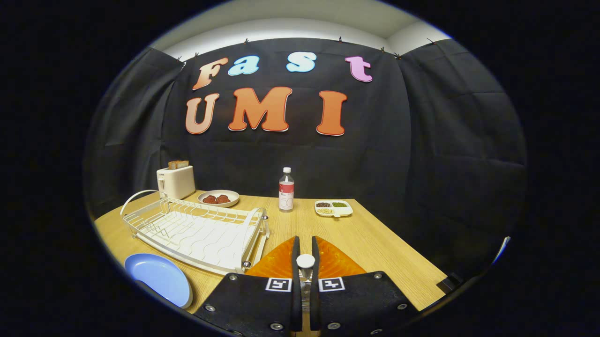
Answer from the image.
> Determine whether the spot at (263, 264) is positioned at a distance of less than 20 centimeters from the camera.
yes
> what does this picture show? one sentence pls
A fisheye shot from a gripper's camera of a wooden table with kitchen items on it, in front of a black curtain with colourful lettering.
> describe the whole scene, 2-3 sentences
A fisheye view over a light wooden table, with a gripper with orange fingers and square black-and-white markers at the bottom. On the table are a white dish rack, a blue plate, a toaster, a plate with reddish-brown items on it, a bottle and a small divided tray. Black curtains hang behind, with colourful letters reading "Fast UMI".
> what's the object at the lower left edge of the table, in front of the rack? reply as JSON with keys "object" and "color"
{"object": "plate", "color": "blue"}
